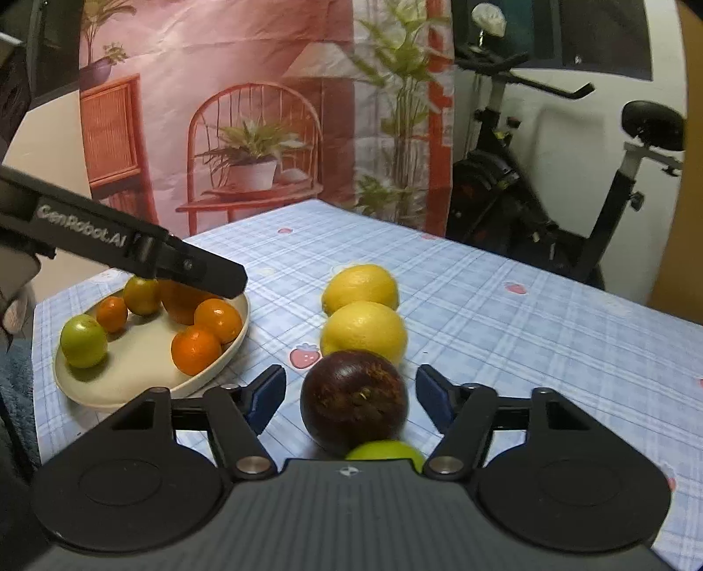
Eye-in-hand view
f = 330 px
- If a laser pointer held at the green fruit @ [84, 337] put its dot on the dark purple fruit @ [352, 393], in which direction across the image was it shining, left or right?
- Right
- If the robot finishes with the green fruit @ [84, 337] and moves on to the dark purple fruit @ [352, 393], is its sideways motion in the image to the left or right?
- Right
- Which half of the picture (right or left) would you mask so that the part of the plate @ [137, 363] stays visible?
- Right
